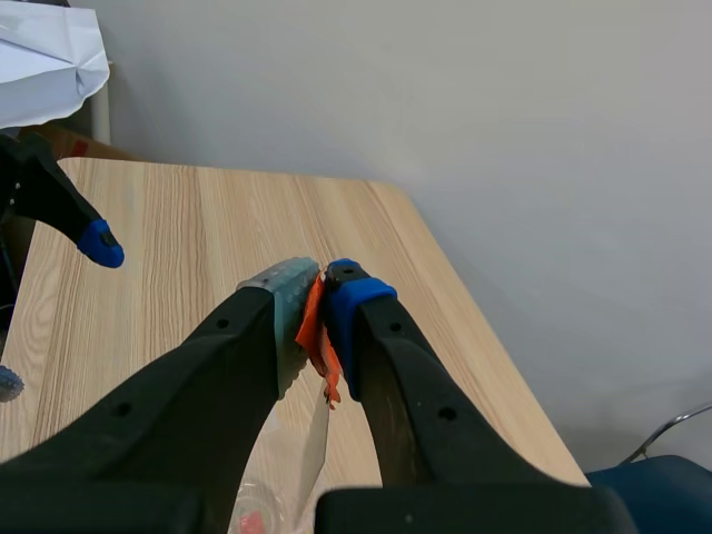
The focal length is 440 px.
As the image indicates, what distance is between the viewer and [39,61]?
2.262 feet

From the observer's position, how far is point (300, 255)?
0.643 m

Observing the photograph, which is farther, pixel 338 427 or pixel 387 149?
pixel 387 149

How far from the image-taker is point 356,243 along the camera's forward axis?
0.704 meters

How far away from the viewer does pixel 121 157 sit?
3.161ft

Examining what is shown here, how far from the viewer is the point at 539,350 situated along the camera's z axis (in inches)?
41.75

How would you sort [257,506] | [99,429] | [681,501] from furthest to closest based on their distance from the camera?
[681,501], [257,506], [99,429]

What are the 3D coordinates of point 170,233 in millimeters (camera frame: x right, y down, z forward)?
(-264, -43, 596)

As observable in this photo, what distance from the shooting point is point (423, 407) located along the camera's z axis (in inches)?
2.58

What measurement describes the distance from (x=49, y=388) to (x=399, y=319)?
44.7 centimetres

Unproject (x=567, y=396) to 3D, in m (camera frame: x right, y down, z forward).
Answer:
(0.536, 0.345, 1.129)

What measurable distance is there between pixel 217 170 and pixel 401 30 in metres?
0.386

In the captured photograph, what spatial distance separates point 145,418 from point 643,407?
4.313ft

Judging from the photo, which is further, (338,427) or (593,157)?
(593,157)

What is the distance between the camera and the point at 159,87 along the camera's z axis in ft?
2.878

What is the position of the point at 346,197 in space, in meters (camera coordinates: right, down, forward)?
(-0.030, -0.121, 0.789)

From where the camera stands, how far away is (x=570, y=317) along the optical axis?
0.981 meters

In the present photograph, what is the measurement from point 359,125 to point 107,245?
25.08 inches

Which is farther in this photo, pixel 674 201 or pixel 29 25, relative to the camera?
pixel 674 201

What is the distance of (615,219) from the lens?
2.710 feet

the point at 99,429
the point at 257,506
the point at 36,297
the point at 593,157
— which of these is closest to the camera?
the point at 99,429

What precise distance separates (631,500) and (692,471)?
0.718 ft

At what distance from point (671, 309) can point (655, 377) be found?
215 millimetres
